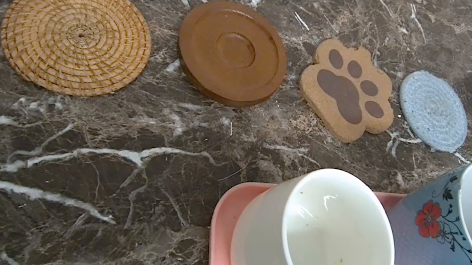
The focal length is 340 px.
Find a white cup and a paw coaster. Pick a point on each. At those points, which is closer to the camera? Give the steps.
White cup: at (310, 236), depth ≈ 29.2 cm
Paw coaster: at (344, 87), depth ≈ 37.9 cm
Depths: 29.2 < 37.9
Closer to the camera: white cup
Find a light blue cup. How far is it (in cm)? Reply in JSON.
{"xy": [465, 228], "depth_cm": 23.0}
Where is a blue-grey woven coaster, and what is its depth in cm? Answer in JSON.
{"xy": [435, 114], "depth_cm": 42.7}
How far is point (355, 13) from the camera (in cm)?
45.0
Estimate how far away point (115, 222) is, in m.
0.24
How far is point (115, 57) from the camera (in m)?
0.28
